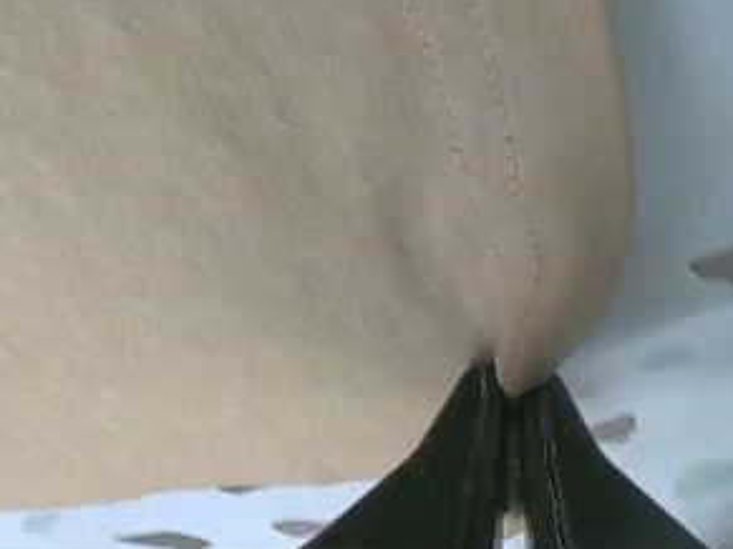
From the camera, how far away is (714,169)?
11.9 cm

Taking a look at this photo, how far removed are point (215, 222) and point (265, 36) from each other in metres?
0.030

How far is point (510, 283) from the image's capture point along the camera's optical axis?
13.1cm

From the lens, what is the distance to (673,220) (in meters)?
0.126

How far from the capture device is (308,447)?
169 millimetres

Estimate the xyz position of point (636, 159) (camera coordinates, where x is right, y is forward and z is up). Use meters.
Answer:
(0.033, 0.119, 0.014)

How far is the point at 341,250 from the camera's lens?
13.1cm

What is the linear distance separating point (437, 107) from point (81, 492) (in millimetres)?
111

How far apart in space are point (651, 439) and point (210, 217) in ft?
0.278

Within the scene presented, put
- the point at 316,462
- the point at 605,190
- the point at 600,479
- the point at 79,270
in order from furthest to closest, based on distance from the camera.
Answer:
the point at 316,462 → the point at 79,270 → the point at 605,190 → the point at 600,479

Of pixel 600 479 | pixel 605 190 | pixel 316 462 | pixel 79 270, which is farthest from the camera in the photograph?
pixel 316 462

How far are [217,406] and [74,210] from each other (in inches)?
1.71

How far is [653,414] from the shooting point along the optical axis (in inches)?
6.30

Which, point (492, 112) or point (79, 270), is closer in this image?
point (492, 112)

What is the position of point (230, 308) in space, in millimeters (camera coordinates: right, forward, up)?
(-18, 142, -5)

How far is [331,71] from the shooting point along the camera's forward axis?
0.111 meters

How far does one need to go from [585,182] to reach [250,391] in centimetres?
6.6

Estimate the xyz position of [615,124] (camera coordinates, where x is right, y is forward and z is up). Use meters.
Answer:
(0.029, 0.113, 0.017)

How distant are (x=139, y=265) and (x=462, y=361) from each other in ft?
0.153

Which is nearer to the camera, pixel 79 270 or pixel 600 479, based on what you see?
pixel 600 479

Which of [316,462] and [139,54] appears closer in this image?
[139,54]

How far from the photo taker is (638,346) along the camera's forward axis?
0.147 metres

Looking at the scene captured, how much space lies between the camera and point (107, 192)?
129 mm
